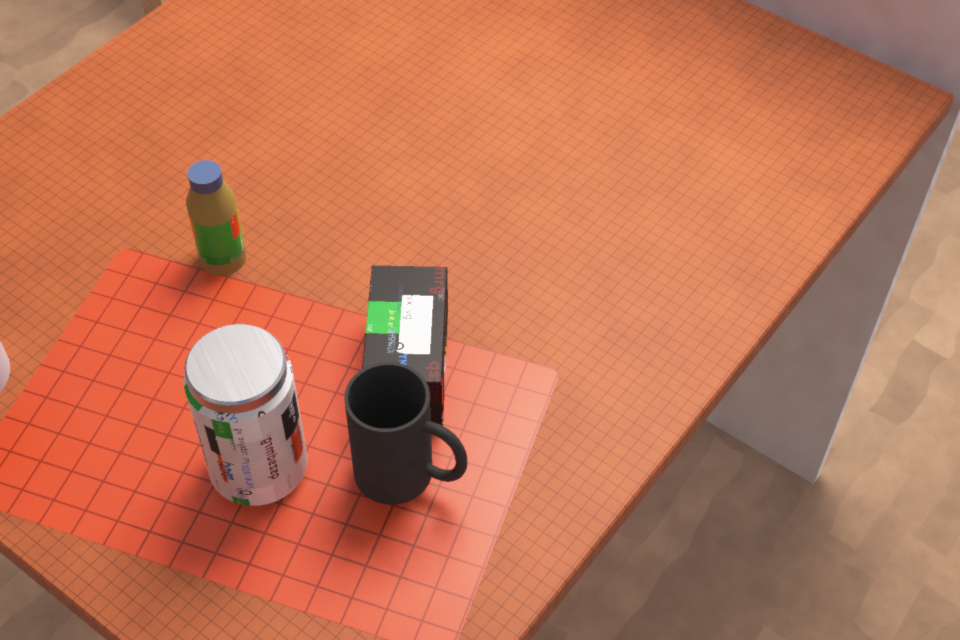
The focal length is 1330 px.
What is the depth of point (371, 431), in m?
1.035
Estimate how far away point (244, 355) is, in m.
1.027
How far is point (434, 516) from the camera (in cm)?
111.2
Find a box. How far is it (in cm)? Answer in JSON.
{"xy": [410, 324], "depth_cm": 114.7}
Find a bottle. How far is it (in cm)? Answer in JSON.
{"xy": [214, 220], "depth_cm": 121.3}
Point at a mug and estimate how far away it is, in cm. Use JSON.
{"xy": [398, 450], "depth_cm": 105.5}
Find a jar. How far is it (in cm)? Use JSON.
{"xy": [246, 414], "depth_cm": 101.3}
